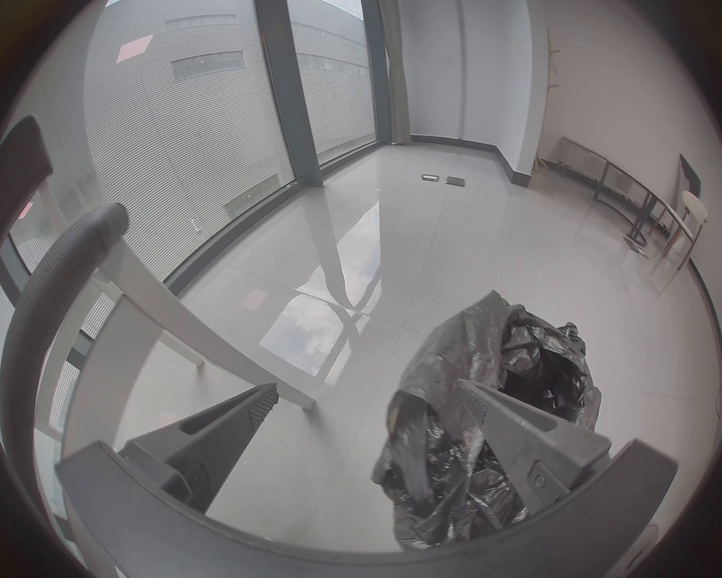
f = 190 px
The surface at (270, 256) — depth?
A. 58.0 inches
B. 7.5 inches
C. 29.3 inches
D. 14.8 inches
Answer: C.
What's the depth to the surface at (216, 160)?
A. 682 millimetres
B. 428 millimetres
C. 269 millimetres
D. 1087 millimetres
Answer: A.
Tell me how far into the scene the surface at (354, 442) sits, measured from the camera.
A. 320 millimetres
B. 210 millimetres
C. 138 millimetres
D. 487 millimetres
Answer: A.
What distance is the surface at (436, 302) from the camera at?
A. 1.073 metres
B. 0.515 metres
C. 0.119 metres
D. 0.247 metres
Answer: B.
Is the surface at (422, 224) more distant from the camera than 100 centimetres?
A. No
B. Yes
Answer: A.
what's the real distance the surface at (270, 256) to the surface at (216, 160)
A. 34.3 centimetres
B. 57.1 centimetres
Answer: B.
